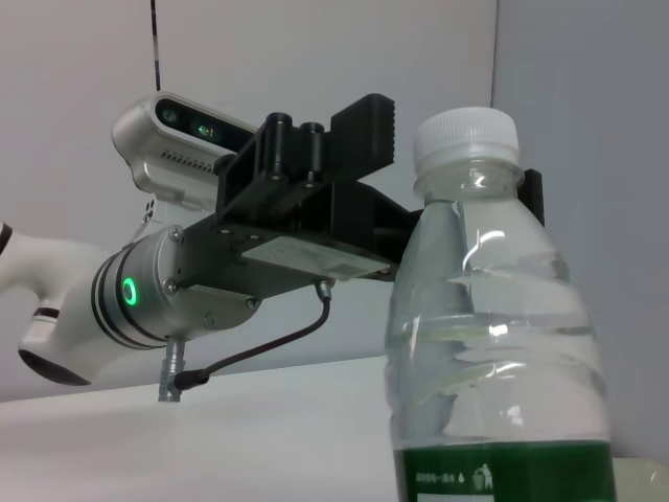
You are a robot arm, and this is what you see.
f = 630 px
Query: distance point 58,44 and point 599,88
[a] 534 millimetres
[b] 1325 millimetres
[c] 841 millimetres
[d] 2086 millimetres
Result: a
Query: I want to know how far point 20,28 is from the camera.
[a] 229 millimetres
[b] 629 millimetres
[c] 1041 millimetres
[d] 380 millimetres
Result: b
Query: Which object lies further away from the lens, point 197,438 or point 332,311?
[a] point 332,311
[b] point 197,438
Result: a
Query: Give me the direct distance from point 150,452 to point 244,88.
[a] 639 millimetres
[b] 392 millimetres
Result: b
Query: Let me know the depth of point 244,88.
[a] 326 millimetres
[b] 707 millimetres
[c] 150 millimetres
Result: b
